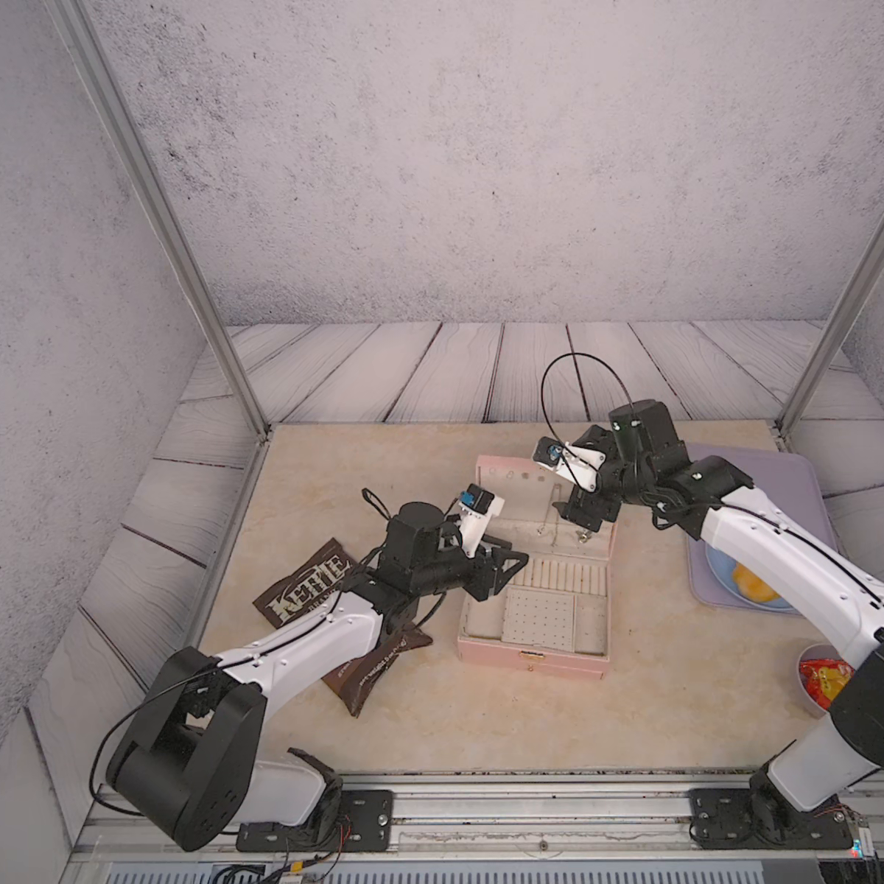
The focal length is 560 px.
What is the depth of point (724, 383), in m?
1.188
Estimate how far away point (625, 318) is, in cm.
107.4
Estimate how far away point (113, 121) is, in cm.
78.7
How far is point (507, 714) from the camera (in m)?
0.839
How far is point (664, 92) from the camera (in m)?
0.792
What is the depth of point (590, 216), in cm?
92.5
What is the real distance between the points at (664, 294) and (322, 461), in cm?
76.8
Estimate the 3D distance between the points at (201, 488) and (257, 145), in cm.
58.9
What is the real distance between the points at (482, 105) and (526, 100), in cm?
6.4
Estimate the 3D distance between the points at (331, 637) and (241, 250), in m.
0.739
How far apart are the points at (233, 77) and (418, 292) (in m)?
0.405
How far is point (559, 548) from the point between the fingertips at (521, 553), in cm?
13.5
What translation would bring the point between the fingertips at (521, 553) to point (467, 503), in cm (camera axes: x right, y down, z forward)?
-7.5, -8.0, -8.9
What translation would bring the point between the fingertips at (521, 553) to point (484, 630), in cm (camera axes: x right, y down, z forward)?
-5.5, 12.9, 5.6
